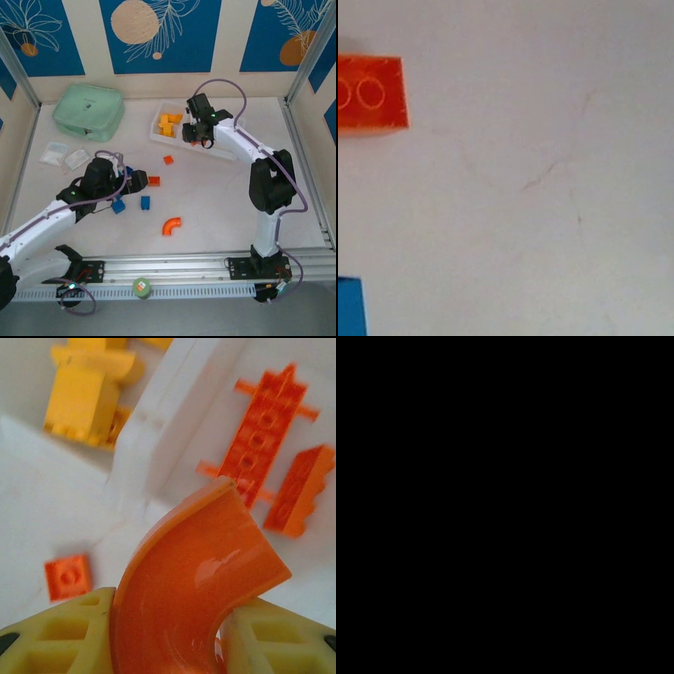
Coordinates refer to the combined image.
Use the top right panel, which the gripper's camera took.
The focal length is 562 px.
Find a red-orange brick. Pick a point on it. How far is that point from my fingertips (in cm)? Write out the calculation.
Where the fingertips would meet: pixel (439, 299), depth ≈ 9.4 cm
Red-orange brick: pixel (344, 93), depth ≈ 22.8 cm
Forward = object depth − fingertip depth = 22.8 − 9.4 = 13.4 cm
Right of the fingertips ≈ -3.6 cm
Down from the fingertips ≈ -3.4 cm
Total distance = √(forward² + right² + down²) = √(13.4² + (-3.6)² + (-3.4)²) = 14.3 cm
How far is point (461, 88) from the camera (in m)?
0.288
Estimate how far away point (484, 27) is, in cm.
30.7
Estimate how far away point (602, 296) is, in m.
0.314
